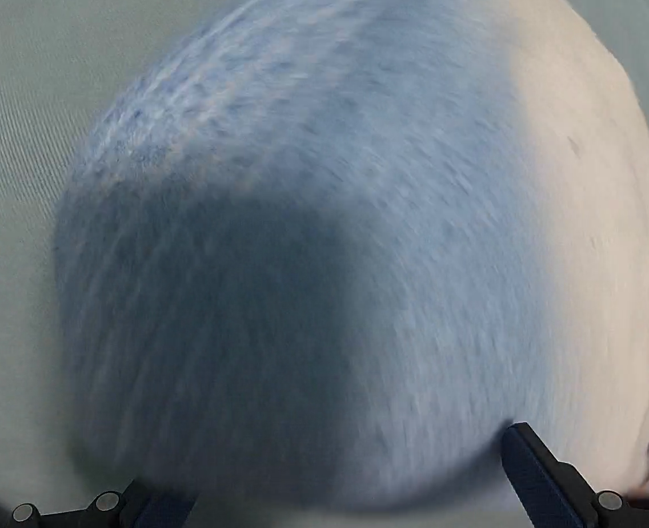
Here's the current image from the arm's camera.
Where along the depth axis is the white knit garment at (353, 223), counting from the camera? Report lengths in millimeters. Tell me briefly.
Answer: 113 mm.
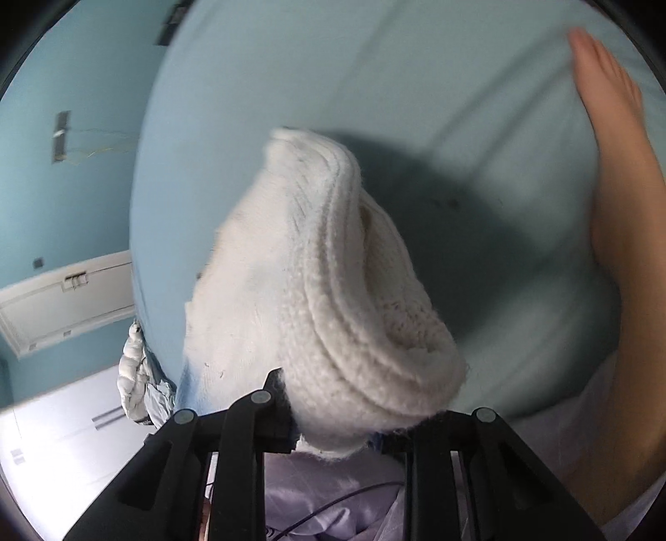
Where along the depth axis is the sheet at (450, 217), counting from the camera? Report lengths in millimeters. Tell me briefly.
Answer: 135 mm.
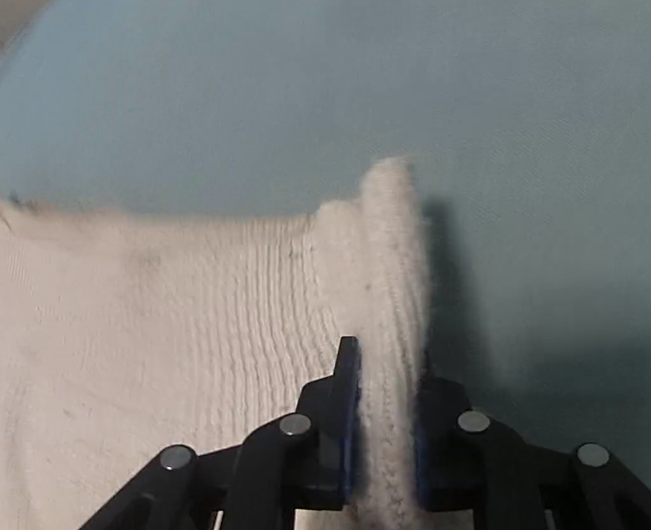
Where along the depth axis is pixel (537, 214), counting from the camera? Report lengths in millimeters. Tell me briefly.
Answer: 118 mm.
